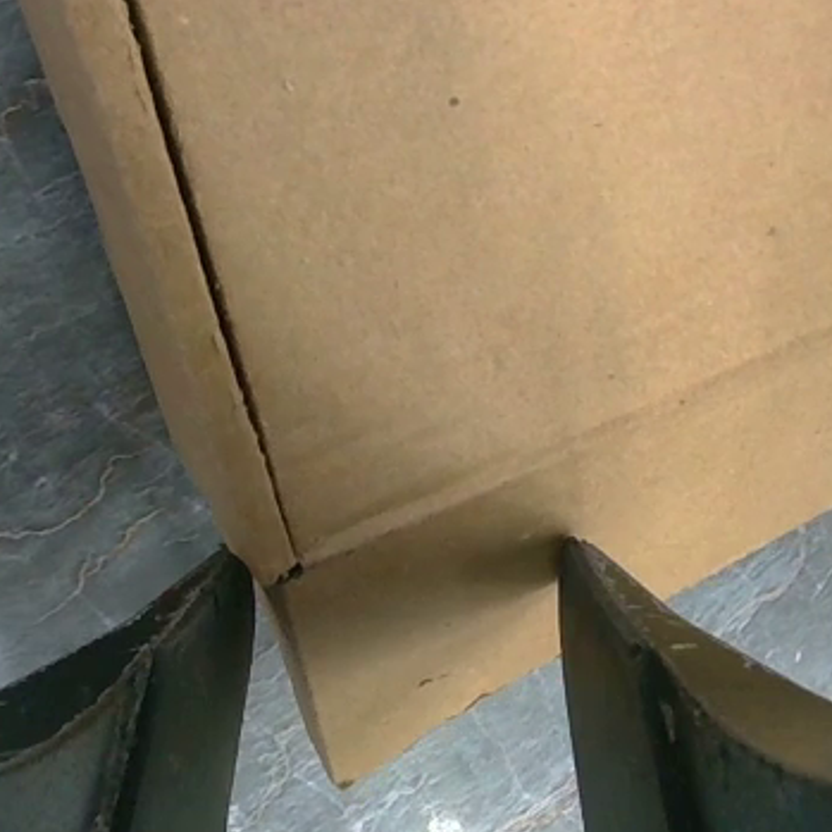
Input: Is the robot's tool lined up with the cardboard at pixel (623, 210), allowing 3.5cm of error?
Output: no
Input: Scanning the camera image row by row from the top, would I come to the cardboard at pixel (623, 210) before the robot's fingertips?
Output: yes
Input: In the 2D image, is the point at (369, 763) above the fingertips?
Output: no
